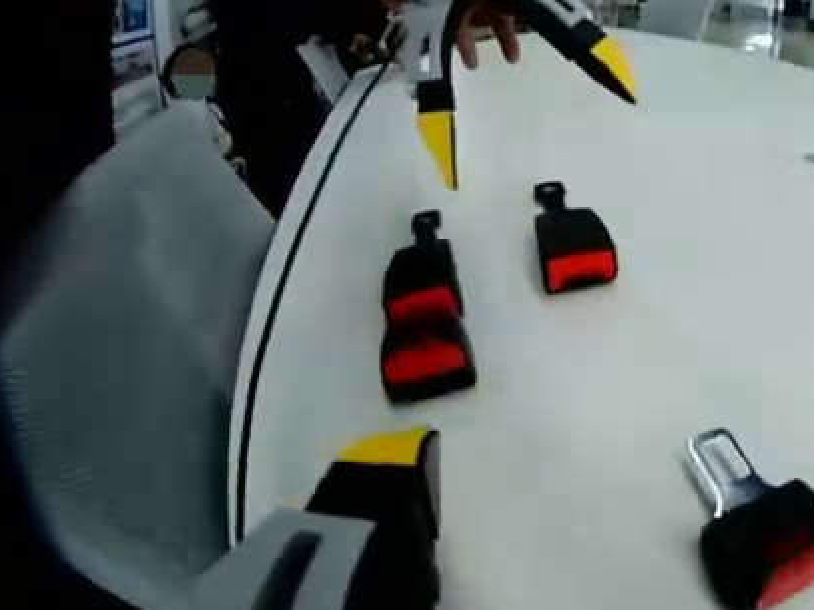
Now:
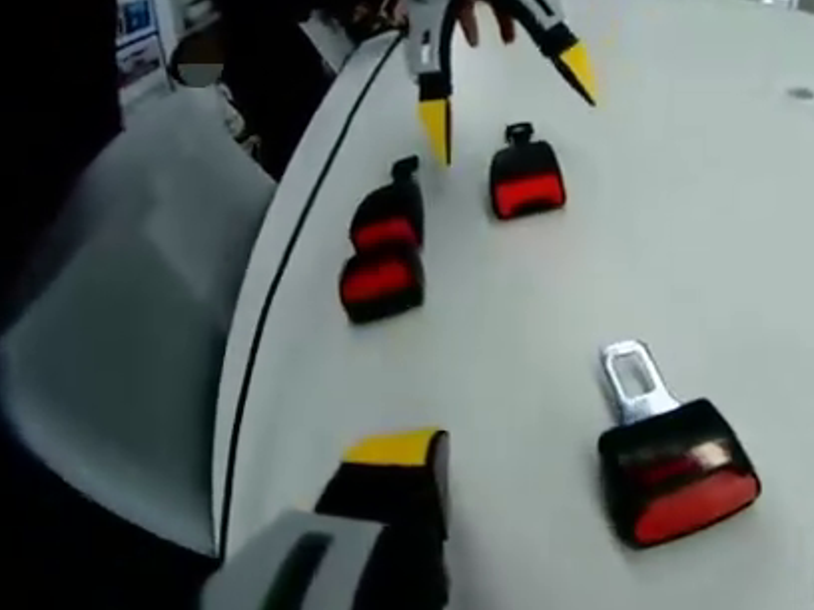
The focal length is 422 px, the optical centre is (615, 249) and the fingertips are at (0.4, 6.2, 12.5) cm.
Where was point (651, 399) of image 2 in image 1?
[742, 485]
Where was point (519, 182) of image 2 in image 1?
[570, 256]
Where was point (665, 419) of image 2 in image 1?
[772, 506]
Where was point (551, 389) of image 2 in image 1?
[638, 481]
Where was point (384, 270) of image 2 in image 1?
[430, 347]
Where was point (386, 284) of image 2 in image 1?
[435, 364]
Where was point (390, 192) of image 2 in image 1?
[417, 253]
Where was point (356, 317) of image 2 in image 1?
[398, 397]
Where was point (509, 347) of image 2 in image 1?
[584, 437]
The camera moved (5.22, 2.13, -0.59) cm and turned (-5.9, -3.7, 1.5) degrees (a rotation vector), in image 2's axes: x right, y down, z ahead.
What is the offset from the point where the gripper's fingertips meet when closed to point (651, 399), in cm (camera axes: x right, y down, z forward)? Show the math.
In image 1: (742, 485)
Lens distortion: too large to triangulate
Estimated depth: about 17.0 cm
Right of the camera: about 1.5 cm
Down from the camera: about 6.3 cm
From the fingertips = (right, down, depth) - fingertips = (1.5, 6.3, 17.0) - (0.4, 6.2, 12.5) = (1.1, 0.1, 4.5) cm
Between the fingers? no
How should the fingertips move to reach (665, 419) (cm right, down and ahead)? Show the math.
In image 1: (772, 506)
Lens distortion: too large to triangulate
Estimated depth: about 14.0 cm
Right of the camera: about 1.8 cm
Down from the camera: about 6.0 cm
From the fingertips = (right, down, depth) - fingertips = (1.8, 6.0, 14.0) - (0.4, 6.2, 12.5) = (1.4, -0.2, 1.5) cm
Between the fingers? maybe
